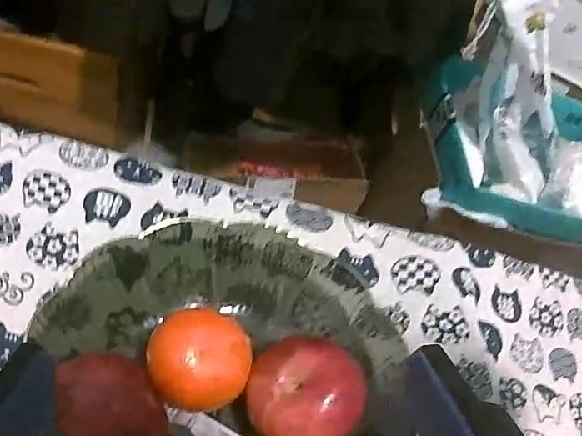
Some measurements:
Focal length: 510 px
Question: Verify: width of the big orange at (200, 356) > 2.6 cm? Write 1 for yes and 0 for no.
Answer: 1

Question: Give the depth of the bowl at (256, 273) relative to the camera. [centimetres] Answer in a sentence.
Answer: Seen from the camera, the bowl at (256, 273) lies at a depth of 39.0 cm.

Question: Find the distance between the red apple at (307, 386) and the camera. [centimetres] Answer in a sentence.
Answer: The distance between the lens and the red apple at (307, 386) is 27.6 cm.

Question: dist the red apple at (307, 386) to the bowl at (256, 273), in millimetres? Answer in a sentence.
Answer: The actual distance between the red apple at (307, 386) and the bowl at (256, 273) is close to 127 mm.

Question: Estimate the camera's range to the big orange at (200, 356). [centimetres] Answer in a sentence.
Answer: The distance between the lens and the big orange at (200, 356) is 29.0 cm.

